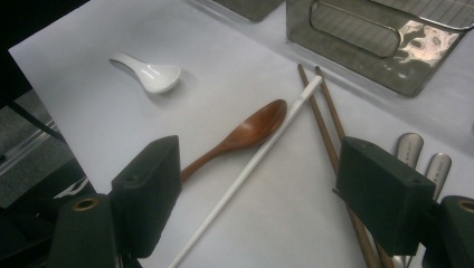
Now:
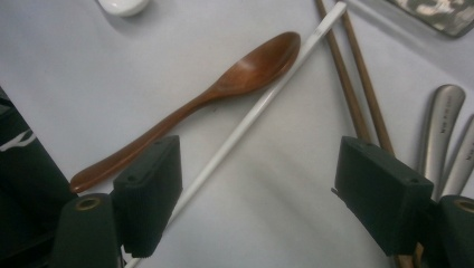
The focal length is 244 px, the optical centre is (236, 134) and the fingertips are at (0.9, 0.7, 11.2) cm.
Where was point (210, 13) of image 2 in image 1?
[222, 88]
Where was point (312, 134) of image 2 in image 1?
[301, 176]
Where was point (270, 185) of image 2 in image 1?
[269, 218]
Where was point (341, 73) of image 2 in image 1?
[321, 127]
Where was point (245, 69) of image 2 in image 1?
[247, 128]
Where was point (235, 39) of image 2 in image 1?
[240, 106]
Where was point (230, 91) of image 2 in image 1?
[236, 144]
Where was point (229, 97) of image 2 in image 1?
[236, 149]
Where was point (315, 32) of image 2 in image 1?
[299, 98]
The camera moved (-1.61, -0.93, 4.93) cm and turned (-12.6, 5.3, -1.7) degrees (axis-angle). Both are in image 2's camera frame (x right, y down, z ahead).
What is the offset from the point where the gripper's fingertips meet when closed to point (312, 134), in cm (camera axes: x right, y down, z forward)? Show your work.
In image 1: (301, 176)
Lens distortion: small
With the camera's turn undone = (301, 176) rotated by (12.6, -5.3, 1.7) degrees = (276, 123)
Parallax in x = 276 - 312 = -36 px
Pixels from centre = 276 - 236 = 40 px
Depth = (focal length * move right - pixels from centre * move ahead) / parallax = (244 * (-1.61) - 40 * 4.93) / (-36) = (-392.84 - 197.2) / (-36) = -590.04 / (-36) = 16.4 cm
Right of the camera = (x - centre x) * depth / focal length = (312 - 236) * 16.4 / 244 = 5.1 cm
Down from the camera = (y - centre y) * depth / focal length = (134 - 134) * 16.4 / 244 = 0.0 cm
Offset = (right, down, depth) - fingertips = (5.1, 0.0, 16.4) - (0.9, 0.7, 11.2) = (4.2, -0.7, 5.2) cm
If I closed now, would that point be between the fingertips? no
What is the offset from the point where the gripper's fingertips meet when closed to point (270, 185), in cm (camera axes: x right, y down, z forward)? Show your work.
In image 1: (269, 218)
Lens distortion: small
With the camera's turn undone = (269, 218) rotated by (12.6, -5.3, 1.7) degrees = (244, 161)
Parallax in x = 244 - 270 = -26 px
Pixels from centre = 244 - 236 = 8 px
Depth = (focal length * move right - pixels from centre * move ahead) / parallax = (244 * (-1.61) - 8 * 4.93) / (-26) = (-392.84 - 39.44) / (-26) = -432.28 / (-26) = 16.6 cm
Right of the camera = (x - centre x) * depth / focal length = (270 - 236) * 16.6 / 244 = 2.3 cm
Down from the camera = (y - centre y) * depth / focal length = (185 - 134) * 16.6 / 244 = 3.5 cm
Offset = (right, down, depth) - fingertips = (2.3, 3.5, 16.6) - (0.9, 0.7, 11.2) = (1.4, 2.8, 5.4) cm
If I closed now, would that point be between the fingertips? no
